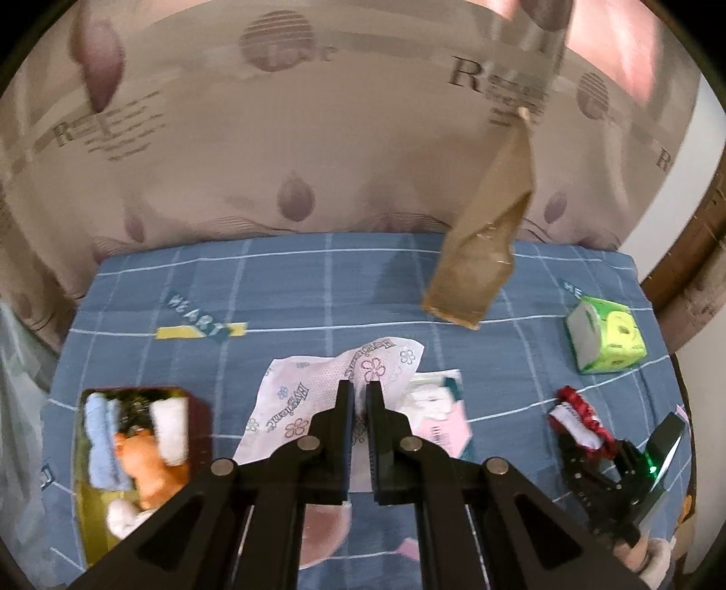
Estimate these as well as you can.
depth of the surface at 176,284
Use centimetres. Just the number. 34.4
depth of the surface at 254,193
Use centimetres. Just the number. 34.3
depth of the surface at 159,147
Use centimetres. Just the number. 23.9
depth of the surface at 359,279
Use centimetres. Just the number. 36.2
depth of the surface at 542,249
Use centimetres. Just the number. 42.9
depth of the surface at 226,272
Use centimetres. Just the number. 36.0
